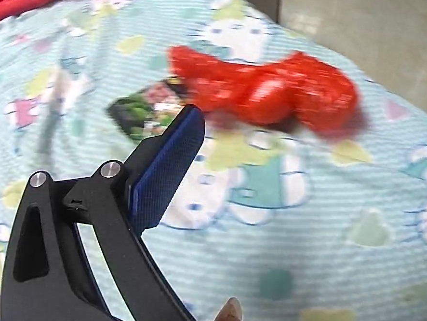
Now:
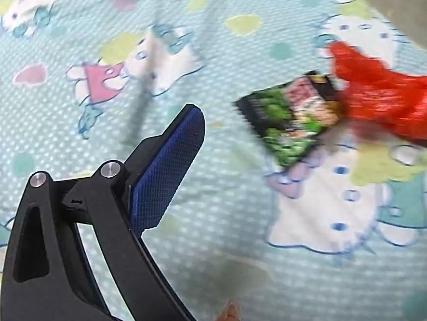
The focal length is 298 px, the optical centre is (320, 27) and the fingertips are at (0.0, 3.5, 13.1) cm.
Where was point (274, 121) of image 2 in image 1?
[138, 121]
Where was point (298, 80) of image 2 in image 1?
[156, 85]
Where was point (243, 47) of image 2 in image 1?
[128, 64]
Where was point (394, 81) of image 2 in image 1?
[229, 72]
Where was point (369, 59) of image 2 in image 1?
[202, 56]
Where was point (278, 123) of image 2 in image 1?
[142, 122]
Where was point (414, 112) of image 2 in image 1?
[250, 99]
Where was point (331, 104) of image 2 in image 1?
[187, 101]
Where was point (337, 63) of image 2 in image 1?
[175, 64]
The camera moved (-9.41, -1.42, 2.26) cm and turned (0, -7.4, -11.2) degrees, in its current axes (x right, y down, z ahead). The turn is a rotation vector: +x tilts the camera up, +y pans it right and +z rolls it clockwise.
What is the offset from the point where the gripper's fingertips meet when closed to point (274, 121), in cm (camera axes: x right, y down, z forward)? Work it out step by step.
In image 1: (138, 121)
Lens distortion: too large to triangulate
Depth ≈ 17.8 cm
Right of the camera ≈ -2.9 cm
Down from the camera ≈ 5.9 cm
From the fingertips = (right, down, depth) − fingertips = (-2.9, 5.9, 17.8) − (0.0, 3.5, 13.1) = (-2.9, 2.4, 4.7) cm
Would the fingertips close on that exact spot? no
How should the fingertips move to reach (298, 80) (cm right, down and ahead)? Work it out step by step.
In image 1: (156, 85)
Lens distortion: too large to triangulate
Depth ≈ 20.1 cm
Right of the camera = (x − centre x) × depth / focal length = (298 − 320) × 20.1 / 298 = -1.5 cm
Down from the camera = (y − centre y) × depth / focal length = (80 − 27) × 20.1 / 298 = 3.6 cm
From the fingertips = (right, down, depth) − fingertips = (-1.5, 3.6, 20.1) − (0.0, 3.5, 13.1) = (-1.5, 0.1, 7.0) cm
Would the fingertips close on that exact spot? no
